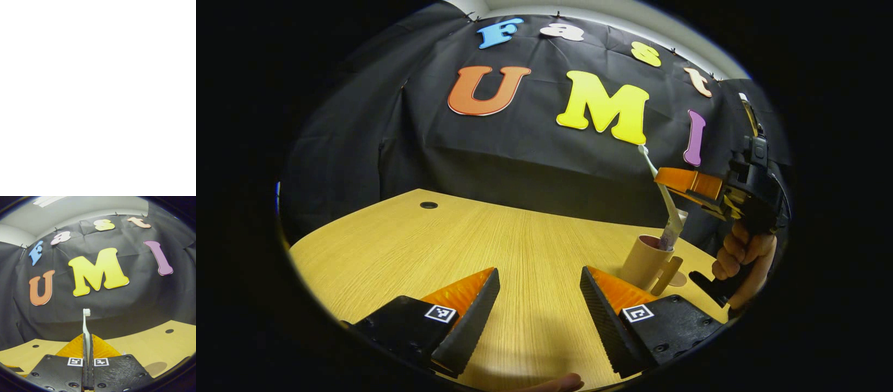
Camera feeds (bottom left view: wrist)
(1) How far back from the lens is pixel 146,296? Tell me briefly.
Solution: The scene depth at pixel 146,296 is 46.7 cm.
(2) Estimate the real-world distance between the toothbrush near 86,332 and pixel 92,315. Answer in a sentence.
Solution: The real-world distance between the toothbrush near 86,332 and pixel 92,315 is approximately 35.9 cm.
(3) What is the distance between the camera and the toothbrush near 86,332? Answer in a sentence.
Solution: The distance from the camera to the toothbrush near 86,332 is 14.1 cm.
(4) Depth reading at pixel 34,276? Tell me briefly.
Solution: The photo places pixel 34,276 at a depth of 65.2 cm.
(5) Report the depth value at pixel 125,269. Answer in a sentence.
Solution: From the look of it, pixel 125,269 is 51.2 cm from the camera.
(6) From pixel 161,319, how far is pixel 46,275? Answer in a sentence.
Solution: Measured in 3D, the distance from pixel 161,319 to pixel 46,275 is 96.0 cm.
